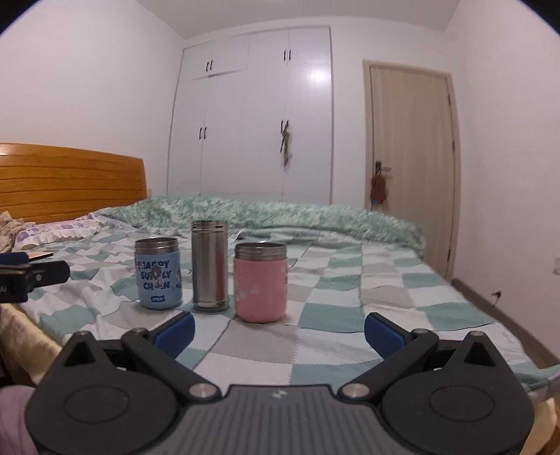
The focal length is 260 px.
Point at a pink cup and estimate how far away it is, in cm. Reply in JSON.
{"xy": [260, 282], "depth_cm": 35.1}
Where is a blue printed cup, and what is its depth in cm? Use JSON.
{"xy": [158, 274], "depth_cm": 37.2}
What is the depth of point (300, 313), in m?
0.400
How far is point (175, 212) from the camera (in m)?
1.337
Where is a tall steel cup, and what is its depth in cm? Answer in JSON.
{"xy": [210, 266], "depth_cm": 39.1}
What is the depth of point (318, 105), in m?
2.072
